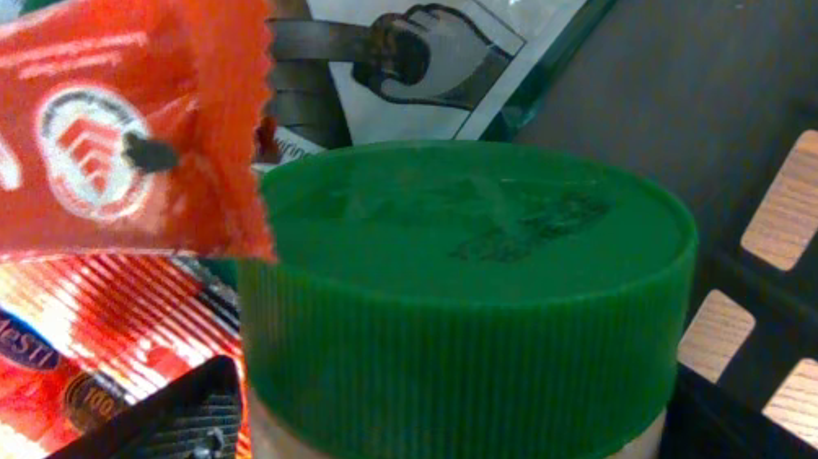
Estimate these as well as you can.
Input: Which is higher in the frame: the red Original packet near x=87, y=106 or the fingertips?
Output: In the frame, the red Original packet near x=87, y=106 appears higher than the fingertips.
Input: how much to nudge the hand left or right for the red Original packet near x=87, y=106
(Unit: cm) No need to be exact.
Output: To line the gripper up with the red Original packet near x=87, y=106, it needs to move 3 cm to the left.
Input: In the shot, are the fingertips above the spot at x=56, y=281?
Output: No.
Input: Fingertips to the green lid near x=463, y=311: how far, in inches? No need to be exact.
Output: Distance from the claw tips to the green lid near x=463, y=311 is estimated at 2 in.
